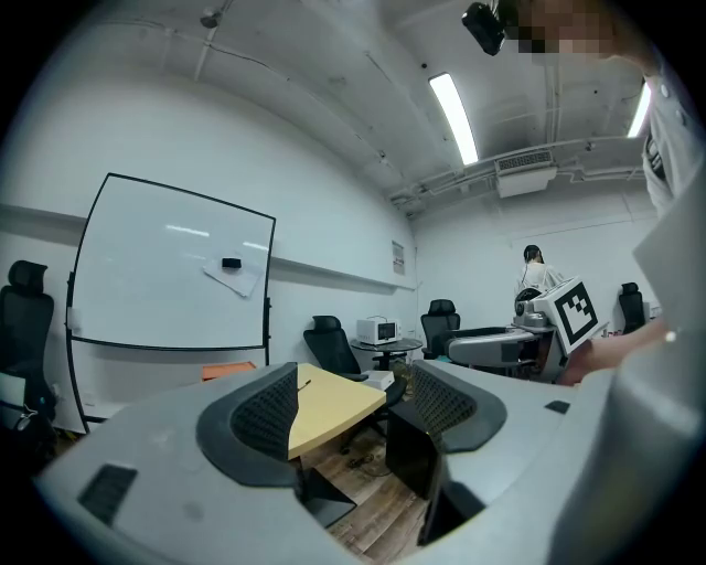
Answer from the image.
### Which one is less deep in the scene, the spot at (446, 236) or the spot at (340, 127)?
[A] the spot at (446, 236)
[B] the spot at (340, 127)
[B] the spot at (340, 127)

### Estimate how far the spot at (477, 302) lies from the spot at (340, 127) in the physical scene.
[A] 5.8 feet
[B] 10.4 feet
[B] 10.4 feet

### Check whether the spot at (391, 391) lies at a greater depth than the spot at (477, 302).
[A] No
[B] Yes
[A] No

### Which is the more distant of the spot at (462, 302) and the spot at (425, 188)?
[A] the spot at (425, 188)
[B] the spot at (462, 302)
[B] the spot at (462, 302)

